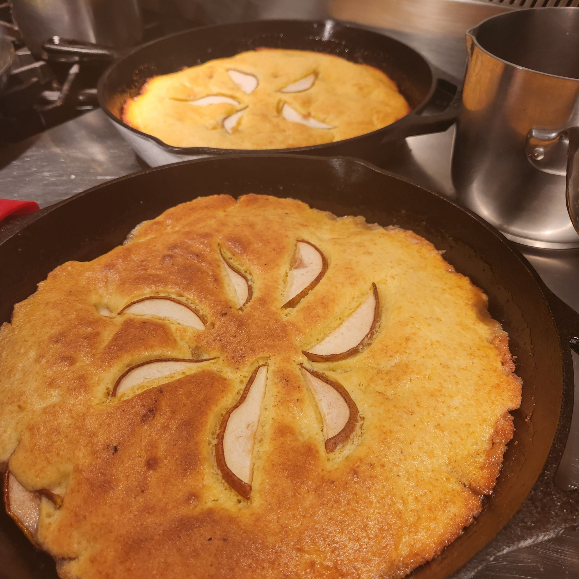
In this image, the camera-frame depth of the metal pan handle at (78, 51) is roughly 23.6 inches.
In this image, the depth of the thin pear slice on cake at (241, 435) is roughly 14.7 inches.
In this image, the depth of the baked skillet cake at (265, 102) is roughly 23.7 inches.
